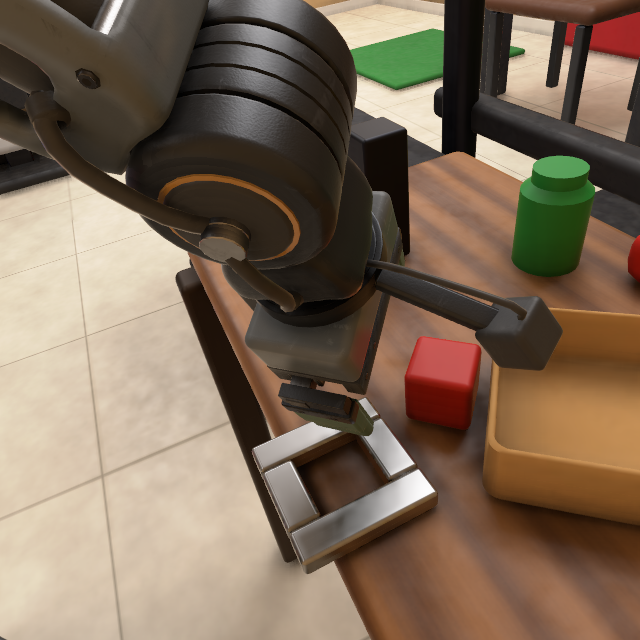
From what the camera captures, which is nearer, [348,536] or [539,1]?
[348,536]

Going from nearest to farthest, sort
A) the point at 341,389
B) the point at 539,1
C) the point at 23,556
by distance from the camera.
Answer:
the point at 341,389 < the point at 23,556 < the point at 539,1

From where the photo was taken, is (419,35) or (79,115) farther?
(419,35)

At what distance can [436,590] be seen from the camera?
10.82 inches

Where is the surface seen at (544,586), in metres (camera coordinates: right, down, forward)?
(0.118, 0.140, 0.269)

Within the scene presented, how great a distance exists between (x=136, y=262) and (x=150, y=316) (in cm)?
38.9

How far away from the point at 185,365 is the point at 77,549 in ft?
1.835

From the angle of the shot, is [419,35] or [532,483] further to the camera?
[419,35]

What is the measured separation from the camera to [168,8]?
14.1 cm

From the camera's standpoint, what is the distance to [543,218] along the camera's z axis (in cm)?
43.2

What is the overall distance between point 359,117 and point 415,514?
131.4cm

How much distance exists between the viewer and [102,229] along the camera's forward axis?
227.3 cm

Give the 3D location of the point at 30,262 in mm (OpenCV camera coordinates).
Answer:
(-1206, -239, 2128)

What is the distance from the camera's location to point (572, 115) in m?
2.201

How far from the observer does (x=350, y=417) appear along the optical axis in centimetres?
27.2

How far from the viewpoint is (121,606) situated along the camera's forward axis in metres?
1.003

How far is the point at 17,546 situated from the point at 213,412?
516 mm

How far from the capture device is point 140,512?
3.795 ft

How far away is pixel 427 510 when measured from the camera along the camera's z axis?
1.011 ft

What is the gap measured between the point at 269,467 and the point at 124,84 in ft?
0.841

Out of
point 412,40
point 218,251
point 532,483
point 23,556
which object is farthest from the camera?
point 412,40

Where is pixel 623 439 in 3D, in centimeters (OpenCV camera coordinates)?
(19.2, 7.6, 32.3)

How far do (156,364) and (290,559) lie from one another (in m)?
0.759
